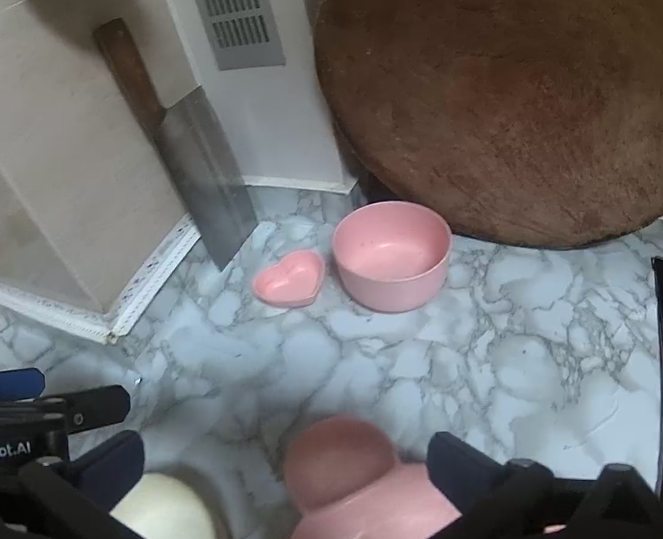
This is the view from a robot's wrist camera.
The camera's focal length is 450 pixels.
Prompt: Distance between point <85, 366> and point <185, 207> please
I need it in cm. Answer in a sentence.
Response: The actual distance between point <85, 366> and point <185, 207> is close to 21.1 centimeters.

Prompt: Who's farther from the camera here, point <66, 70> or point <85, 366>? Answer in a sentence.
Response: Looking at point <66, 70> and point <85, 366>, the one further back is point <85, 366>.

Prompt: Point <325, 403> farther than point <12, 379> by? I need it in cm. Answer in a sentence.
Response: The camera's distance to point <325, 403> is greater than its distance to point <12, 379> by 16.4 centimeters.

Prompt: Can you see whether point <303, 490> or point <440, 372> is farther from the camera? Answer in a sentence.
Response: From the camera's viewpoint, the farther of point <303, 490> and point <440, 372> is point <440, 372>.

Prompt: Can you tell how far point <185, 207> is from the camera? I need it in cm. Answer in a sentence.
Response: Point <185, 207> appears at a camera distance of 46.9 centimeters.

Prompt: distance point <303, 490> and point <66, 70>
I need it in cm. Answer in a sentence.
Response: Measured point to point, point <303, 490> and point <66, 70> are 37.0 centimeters apart.

